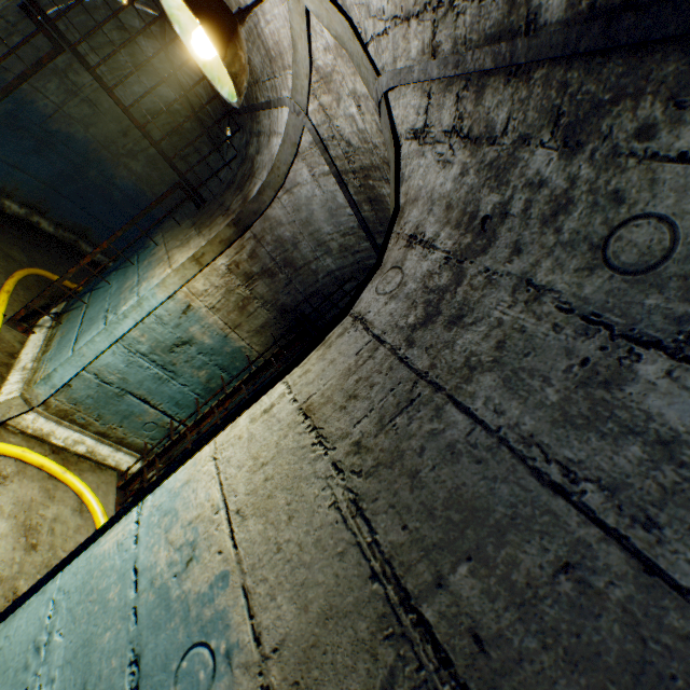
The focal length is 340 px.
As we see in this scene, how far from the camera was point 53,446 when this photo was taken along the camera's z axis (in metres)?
2.70

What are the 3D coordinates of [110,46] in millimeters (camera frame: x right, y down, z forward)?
(-2610, -3318, 3840)

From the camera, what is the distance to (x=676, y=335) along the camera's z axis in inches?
23.7

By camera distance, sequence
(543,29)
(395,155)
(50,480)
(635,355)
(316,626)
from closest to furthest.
(635,355)
(316,626)
(543,29)
(395,155)
(50,480)

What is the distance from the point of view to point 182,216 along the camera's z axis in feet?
12.3

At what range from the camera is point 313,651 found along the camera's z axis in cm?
67

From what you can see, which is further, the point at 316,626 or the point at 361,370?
the point at 361,370

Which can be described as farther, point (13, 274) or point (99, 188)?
point (99, 188)

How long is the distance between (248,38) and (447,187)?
7.09ft

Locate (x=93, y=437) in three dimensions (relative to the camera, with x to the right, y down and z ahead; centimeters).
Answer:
(-211, 77, 289)

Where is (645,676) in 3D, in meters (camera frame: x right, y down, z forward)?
(0.40, 0.44, 0.46)

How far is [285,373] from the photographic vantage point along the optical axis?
125cm

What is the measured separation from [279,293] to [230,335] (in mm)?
574

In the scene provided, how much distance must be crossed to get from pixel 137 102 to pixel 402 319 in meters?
3.31

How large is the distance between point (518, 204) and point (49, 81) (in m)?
5.31

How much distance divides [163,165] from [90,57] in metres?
2.14

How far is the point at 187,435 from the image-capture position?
2.95 meters

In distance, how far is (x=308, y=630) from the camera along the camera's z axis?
0.70m

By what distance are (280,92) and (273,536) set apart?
255 cm

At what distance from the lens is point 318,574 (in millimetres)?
757

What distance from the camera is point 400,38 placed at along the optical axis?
1186 mm

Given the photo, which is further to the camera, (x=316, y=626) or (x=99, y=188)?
(x=99, y=188)

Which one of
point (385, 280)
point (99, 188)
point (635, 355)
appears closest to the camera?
point (635, 355)
